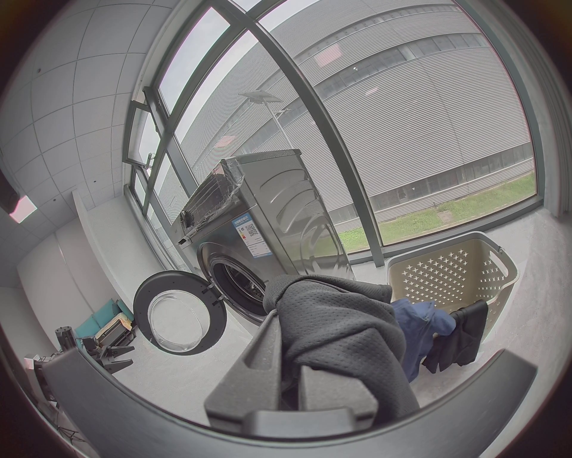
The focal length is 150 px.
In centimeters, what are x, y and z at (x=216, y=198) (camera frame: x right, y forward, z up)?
(-16.4, 34.0, 7.2)

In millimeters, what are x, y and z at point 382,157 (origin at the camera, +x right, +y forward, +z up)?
(565, 773, 417)

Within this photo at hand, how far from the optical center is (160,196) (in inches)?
87.11

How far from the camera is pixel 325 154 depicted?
87.5 cm

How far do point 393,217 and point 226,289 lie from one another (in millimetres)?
1072

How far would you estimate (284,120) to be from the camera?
88.8 centimetres

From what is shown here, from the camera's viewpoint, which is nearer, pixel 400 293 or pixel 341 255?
pixel 400 293

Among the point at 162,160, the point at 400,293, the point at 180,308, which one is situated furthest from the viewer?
the point at 162,160

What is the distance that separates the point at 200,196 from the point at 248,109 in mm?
971

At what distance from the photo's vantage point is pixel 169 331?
535mm

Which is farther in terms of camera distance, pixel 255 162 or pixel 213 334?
pixel 213 334

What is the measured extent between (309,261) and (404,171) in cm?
82.4

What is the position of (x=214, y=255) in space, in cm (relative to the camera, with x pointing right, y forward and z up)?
(-26.0, 52.2, -9.8)

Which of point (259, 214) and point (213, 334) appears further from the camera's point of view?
point (213, 334)

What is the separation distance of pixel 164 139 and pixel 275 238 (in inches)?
79.59

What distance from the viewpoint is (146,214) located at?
2993mm

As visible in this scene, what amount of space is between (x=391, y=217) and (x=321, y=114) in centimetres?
76.3

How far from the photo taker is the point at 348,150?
84.2 centimetres

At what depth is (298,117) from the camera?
835mm

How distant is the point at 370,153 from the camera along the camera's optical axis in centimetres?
79.4

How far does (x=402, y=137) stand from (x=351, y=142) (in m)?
0.30

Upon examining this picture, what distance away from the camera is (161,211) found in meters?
2.37

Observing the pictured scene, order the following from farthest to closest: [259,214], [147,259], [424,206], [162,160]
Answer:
[147,259]
[162,160]
[424,206]
[259,214]
